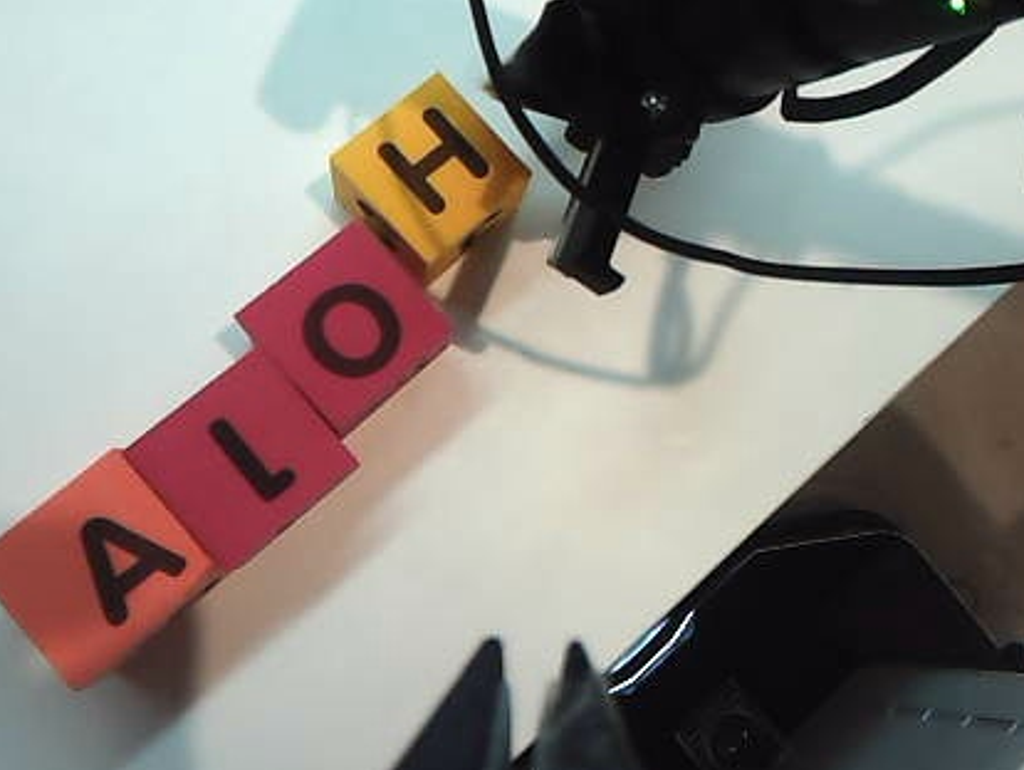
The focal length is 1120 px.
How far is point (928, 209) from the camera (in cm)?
48.8
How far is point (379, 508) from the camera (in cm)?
41.3
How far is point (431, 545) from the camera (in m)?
0.414
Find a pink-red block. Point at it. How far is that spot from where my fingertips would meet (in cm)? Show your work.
Where the fingertips would meet: at (532, 686), depth ≈ 9.5 cm
Pink-red block: at (243, 456), depth ≈ 36.1 cm
Ahead = object depth - fingertip depth = 36.1 - 9.5 = 26.6 cm
Right of the fingertips ≈ -11.8 cm
Down from the fingertips ≈ 3.3 cm
Distance = √(ahead² + right² + down²) = √(26.6² + (-11.8)² + 3.3²) = 29.3 cm
